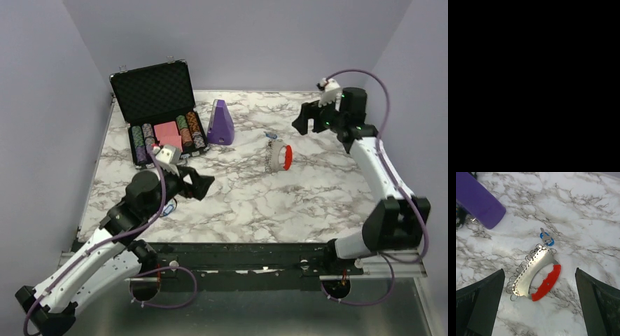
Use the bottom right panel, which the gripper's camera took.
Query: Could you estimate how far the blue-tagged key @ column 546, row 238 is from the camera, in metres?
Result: around 0.382 meters
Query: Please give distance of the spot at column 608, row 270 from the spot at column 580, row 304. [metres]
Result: around 0.115 meters
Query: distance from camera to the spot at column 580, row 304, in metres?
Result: around 0.331 meters
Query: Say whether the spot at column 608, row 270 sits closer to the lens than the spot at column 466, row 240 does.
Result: yep
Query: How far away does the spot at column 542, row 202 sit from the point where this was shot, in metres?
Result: around 0.409 meters
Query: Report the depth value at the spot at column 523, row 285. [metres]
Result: around 0.365 meters
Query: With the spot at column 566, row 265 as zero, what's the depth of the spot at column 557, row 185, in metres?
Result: around 0.056 meters
